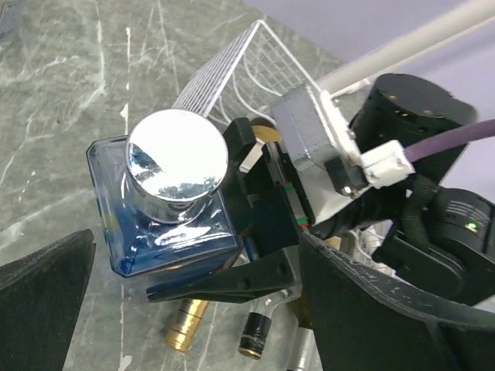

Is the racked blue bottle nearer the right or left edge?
left
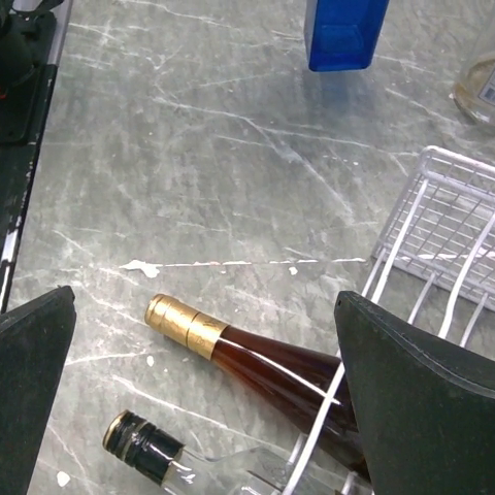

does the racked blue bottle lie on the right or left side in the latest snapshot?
right
